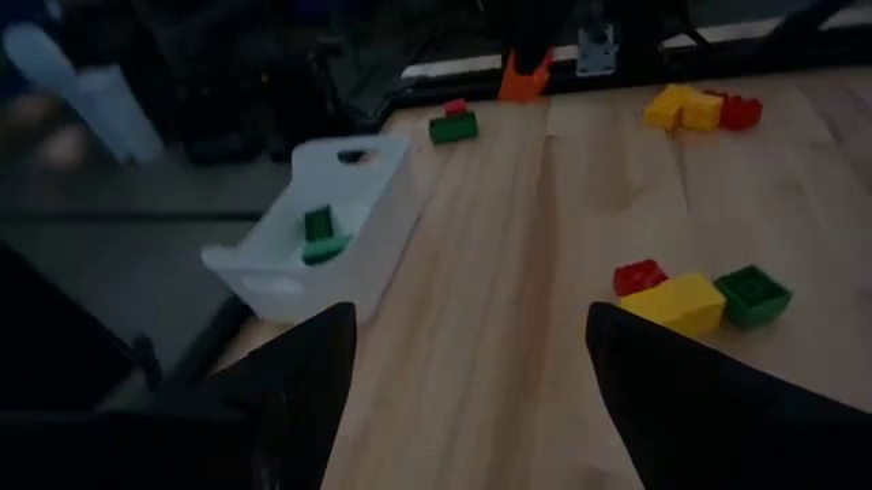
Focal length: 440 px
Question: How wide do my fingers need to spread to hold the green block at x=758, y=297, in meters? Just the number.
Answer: 0.036

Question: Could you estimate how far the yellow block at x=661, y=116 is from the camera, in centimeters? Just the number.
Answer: 50.0

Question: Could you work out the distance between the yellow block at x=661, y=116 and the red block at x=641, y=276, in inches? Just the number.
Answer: 10.4

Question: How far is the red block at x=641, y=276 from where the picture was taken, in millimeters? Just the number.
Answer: 328

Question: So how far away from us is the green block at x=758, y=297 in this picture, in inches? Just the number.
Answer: 11.5

